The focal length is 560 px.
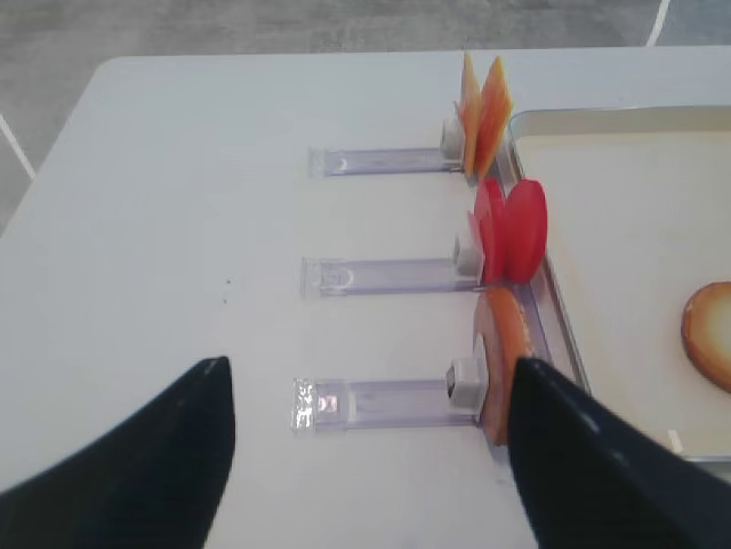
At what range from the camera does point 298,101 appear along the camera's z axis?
2.093 ft

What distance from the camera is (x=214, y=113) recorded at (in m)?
0.626

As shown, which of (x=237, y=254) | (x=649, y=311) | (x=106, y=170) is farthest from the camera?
(x=106, y=170)

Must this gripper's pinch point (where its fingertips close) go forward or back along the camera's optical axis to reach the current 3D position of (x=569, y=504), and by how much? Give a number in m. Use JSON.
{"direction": "back", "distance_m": 0.030}

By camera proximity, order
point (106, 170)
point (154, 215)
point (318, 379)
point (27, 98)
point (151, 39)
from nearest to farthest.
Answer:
point (318, 379)
point (154, 215)
point (106, 170)
point (27, 98)
point (151, 39)

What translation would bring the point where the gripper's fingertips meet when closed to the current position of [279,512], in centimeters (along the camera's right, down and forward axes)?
(-5.5, 13.3, 22.6)

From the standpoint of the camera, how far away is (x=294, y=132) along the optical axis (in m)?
0.601

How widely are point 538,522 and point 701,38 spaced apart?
276.7 centimetres

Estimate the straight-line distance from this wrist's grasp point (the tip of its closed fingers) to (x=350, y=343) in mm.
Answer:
307

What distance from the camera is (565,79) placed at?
650 mm

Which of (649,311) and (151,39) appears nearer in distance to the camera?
(649,311)

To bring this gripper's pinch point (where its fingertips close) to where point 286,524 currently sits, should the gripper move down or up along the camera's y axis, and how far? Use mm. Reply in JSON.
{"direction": "down", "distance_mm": 138}

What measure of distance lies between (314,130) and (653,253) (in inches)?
13.73

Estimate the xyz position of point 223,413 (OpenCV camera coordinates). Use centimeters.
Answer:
(-2.9, 3.3, 11.4)

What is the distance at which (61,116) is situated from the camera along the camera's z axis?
7.123ft

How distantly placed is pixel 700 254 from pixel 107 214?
0.525m

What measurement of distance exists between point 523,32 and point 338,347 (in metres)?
2.347

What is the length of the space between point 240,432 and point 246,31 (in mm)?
2460

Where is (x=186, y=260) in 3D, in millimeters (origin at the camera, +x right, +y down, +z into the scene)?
(-156, 8, 484)

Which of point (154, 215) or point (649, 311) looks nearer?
point (649, 311)

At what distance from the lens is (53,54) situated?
2.475 meters

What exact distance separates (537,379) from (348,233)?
401 millimetres

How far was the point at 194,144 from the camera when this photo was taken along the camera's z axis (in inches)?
23.26

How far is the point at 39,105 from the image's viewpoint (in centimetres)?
222.3

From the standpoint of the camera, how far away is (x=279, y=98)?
25.28 inches

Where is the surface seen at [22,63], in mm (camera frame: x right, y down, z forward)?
(-1491, -807, 2437)

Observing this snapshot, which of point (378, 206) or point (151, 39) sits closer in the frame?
point (378, 206)
